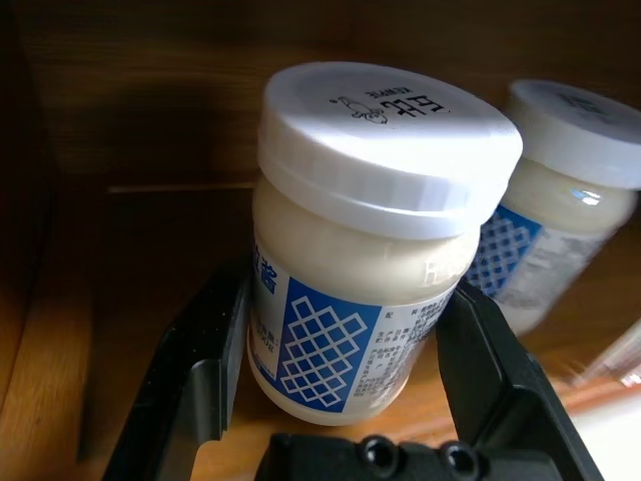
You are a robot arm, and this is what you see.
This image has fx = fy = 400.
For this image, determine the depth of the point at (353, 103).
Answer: It's 7.5 cm away.
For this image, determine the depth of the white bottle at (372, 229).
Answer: It's 6.6 cm away.
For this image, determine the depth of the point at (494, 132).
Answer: It's 7.4 cm away.
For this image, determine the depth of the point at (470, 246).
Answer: It's 7.7 cm away.
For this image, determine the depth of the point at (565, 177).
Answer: It's 11.4 cm away.
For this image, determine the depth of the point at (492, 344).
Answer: It's 7.7 cm away.
